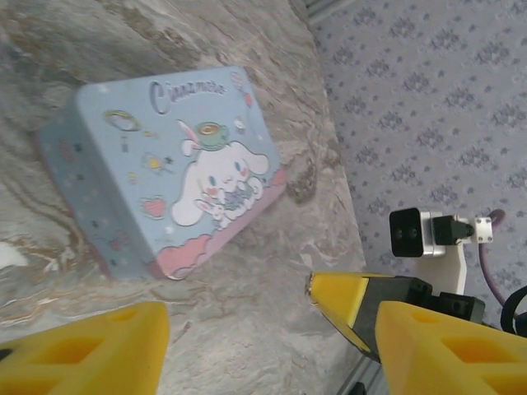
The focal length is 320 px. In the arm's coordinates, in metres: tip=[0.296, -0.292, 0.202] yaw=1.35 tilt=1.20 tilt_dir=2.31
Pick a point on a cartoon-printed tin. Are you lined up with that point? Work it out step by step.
Cartoon-printed tin: pixel (163, 164)
Where the gripper would land if lowered vertically: (12, 325)
Error right in the image ≈ 0.033 m
Error up in the image ≈ 0.100 m
Image right, in the arm's axes = (cos(yaw), sin(yaw)) = (cos(1.35), sin(1.35)) = (0.219, 0.976)
Image up, in the arm's axes = (-sin(yaw), cos(yaw)) = (-0.976, 0.219)
Move = error right · image right + error up · image up = 0.033 · (0.219, 0.976) + 0.100 · (-0.976, 0.219) = (-0.090, 0.054) m
New position = tip + move = (0.296, -0.292) + (-0.090, 0.054) = (0.206, -0.238) m
Length of the move = √((-0.090)² + 0.054²) = 0.105 m
Lined up (within 0.02 m)? 0.105 ≥ 0.02, so no
